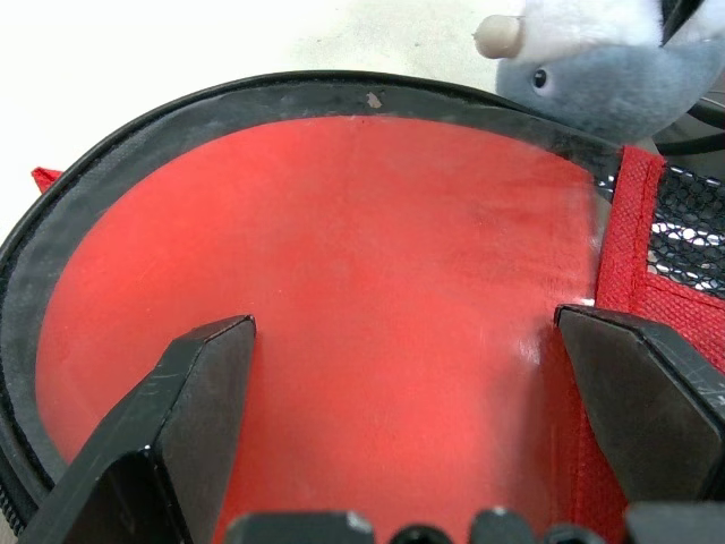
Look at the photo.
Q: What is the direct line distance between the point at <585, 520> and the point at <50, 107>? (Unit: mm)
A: 227 mm
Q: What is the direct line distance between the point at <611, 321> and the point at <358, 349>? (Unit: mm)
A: 54 mm
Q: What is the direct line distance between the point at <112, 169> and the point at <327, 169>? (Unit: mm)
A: 65 mm
